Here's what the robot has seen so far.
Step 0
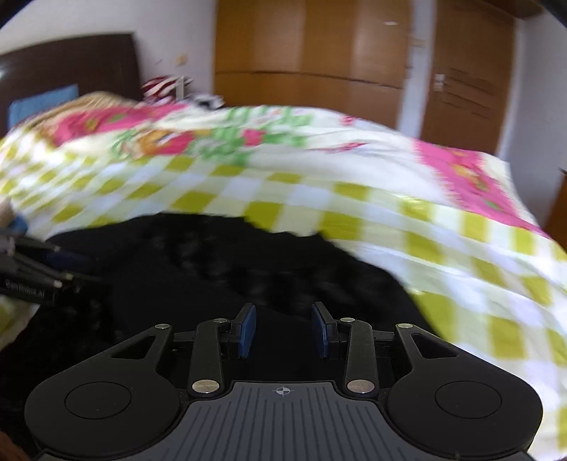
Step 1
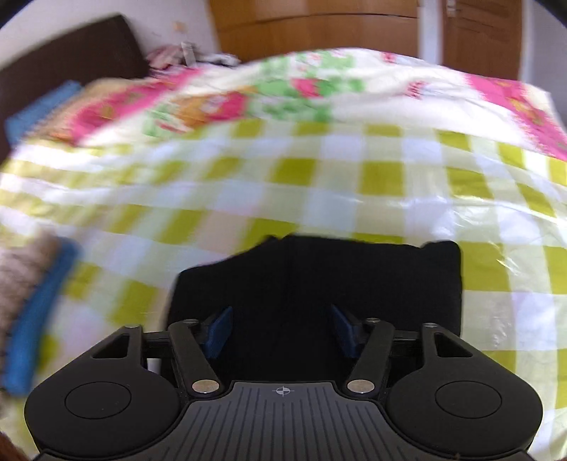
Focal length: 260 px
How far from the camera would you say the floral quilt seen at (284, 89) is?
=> ~22.8 inches
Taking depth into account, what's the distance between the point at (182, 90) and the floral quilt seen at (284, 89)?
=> ~18.4 inches
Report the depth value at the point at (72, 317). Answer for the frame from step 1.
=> ~9.3 inches
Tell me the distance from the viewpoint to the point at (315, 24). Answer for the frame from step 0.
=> ~59.5 inches
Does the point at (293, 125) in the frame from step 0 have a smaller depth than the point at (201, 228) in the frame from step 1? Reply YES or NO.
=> NO
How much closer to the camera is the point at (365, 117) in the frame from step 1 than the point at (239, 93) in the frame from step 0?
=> 65.0 inches
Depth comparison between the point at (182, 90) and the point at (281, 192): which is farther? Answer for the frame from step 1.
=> the point at (182, 90)
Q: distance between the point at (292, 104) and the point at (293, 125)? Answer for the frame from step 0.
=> ~53.1 inches
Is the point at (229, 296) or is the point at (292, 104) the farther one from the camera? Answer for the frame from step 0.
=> the point at (292, 104)
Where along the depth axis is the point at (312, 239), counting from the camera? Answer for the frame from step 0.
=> ~12.3 inches
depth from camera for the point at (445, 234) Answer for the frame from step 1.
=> ~9.2 inches
